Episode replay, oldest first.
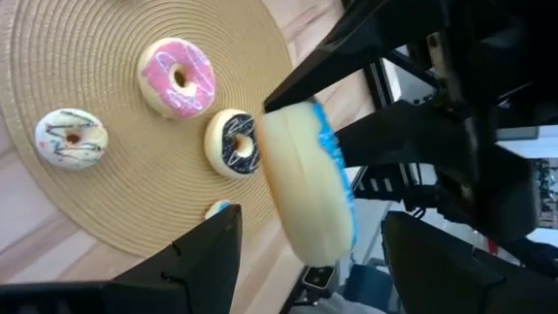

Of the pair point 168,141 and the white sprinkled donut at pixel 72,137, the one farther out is point 168,141.
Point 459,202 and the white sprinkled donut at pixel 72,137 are 28.2 cm apart.
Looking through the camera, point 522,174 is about 13.5 cm away.
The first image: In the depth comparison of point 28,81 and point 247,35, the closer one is point 28,81.
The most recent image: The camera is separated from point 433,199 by 82.3 cm.
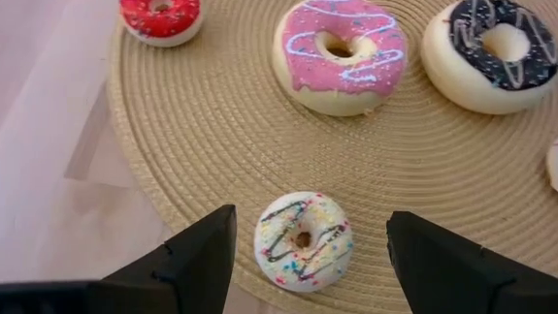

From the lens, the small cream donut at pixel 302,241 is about 15.4 cm away.
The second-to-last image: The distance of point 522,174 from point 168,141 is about 29.9 cm.
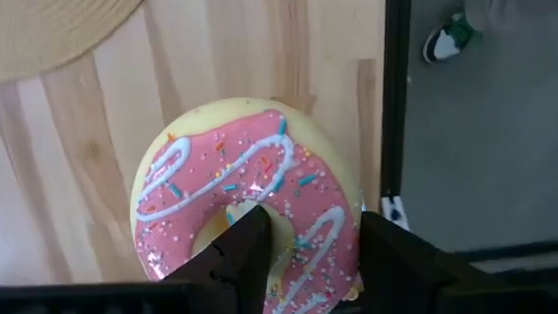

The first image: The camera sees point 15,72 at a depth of 24.0 cm.
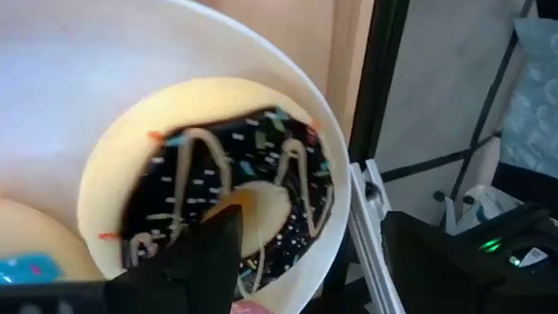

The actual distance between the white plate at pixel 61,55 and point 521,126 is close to 229.1 cm.
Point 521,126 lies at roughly 181.3 cm from the camera.
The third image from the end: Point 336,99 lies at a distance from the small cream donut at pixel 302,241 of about 7.8 cm.
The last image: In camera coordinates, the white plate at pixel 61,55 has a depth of 8.3 cm.
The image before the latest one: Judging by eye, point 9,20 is 23.4 cm from the camera.
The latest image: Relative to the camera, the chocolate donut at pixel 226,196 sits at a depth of 9.7 cm.
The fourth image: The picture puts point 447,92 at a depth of 149.0 cm.
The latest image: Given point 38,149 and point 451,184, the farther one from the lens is point 451,184.
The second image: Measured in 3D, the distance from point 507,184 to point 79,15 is 29.5 cm.
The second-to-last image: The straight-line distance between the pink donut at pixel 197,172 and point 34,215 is 27.3 cm.
